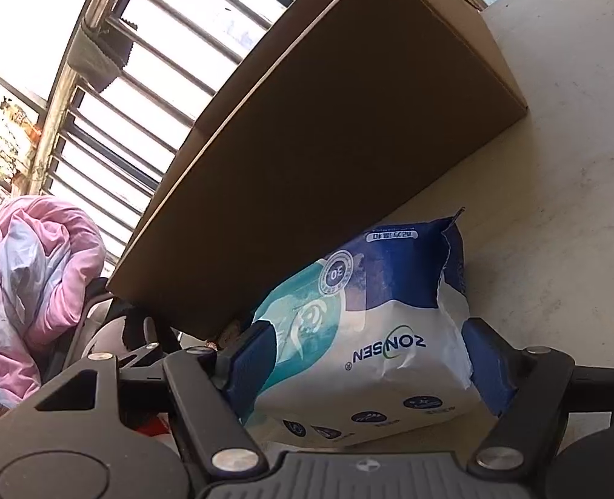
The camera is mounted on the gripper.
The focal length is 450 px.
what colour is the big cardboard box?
brown
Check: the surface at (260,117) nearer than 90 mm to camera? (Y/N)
N
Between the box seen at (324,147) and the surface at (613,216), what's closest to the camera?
surface at (613,216)
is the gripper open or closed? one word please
open
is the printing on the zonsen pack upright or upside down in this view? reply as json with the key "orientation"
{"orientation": "upside down"}
